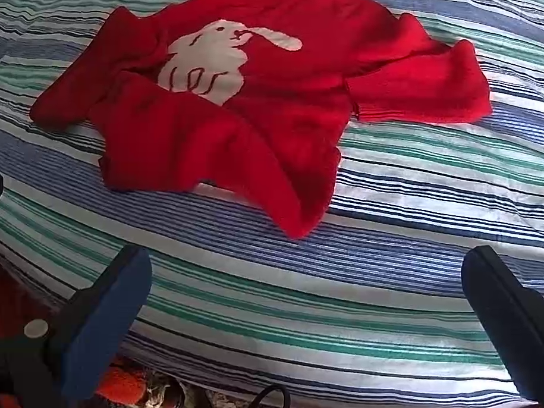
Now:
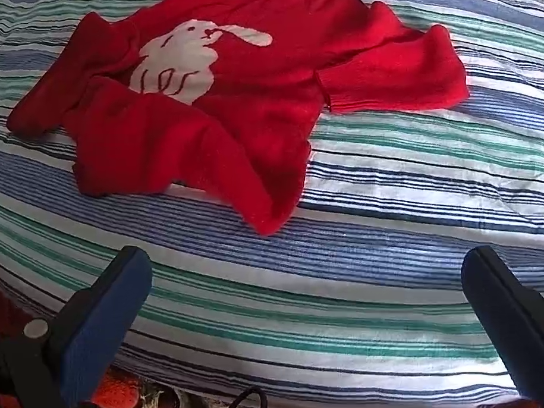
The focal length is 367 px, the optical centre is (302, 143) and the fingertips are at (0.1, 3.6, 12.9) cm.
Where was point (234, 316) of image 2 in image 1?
[261, 316]
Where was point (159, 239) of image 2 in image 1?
[188, 237]
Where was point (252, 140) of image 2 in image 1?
[282, 144]
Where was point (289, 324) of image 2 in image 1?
[314, 326]
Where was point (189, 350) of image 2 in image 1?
[216, 347]
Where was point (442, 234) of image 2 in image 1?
[461, 244]
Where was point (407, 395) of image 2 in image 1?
[422, 398]
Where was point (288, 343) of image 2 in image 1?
[312, 343]
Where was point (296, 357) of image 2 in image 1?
[320, 357]
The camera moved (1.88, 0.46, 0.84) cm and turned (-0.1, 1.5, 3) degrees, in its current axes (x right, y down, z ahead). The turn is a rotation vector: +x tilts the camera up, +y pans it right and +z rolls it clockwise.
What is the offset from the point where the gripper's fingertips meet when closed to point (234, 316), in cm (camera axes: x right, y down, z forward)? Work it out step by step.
In image 1: (261, 316)
Lens distortion: too large to triangulate
Depth by eye ≈ 24.4 cm
Right of the camera ≈ -5.0 cm
Down from the camera ≈ 12.7 cm
From the fingertips = (right, down, depth) - fingertips = (-5.0, 12.7, 24.4) - (0.1, 3.6, 12.9) = (-5.1, 9.1, 11.5) cm
Would closing now pinch that exact spot? no
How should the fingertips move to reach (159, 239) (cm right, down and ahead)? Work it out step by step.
In image 1: (188, 237)
Lens distortion: too large to triangulate
Depth by eye ≈ 28.7 cm
Right of the camera ≈ -12.1 cm
Down from the camera ≈ 8.2 cm
From the fingertips = (right, down, depth) - fingertips = (-12.1, 8.2, 28.7) - (0.1, 3.6, 12.9) = (-12.2, 4.6, 15.8) cm
Would closing now pinch that exact spot? no
